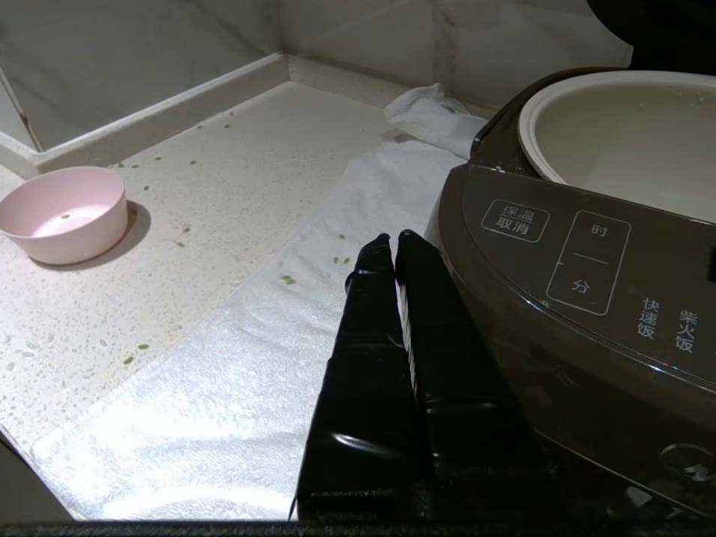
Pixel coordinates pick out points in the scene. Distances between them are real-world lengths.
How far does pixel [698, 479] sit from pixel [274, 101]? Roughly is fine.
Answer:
~70 centimetres.
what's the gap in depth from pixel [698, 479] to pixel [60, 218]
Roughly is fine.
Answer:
~38 centimetres.
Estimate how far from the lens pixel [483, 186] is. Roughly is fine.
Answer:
~20 centimetres.
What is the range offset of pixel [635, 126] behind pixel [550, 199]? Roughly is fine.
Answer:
~16 centimetres.
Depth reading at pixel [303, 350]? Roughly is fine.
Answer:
~38 centimetres.
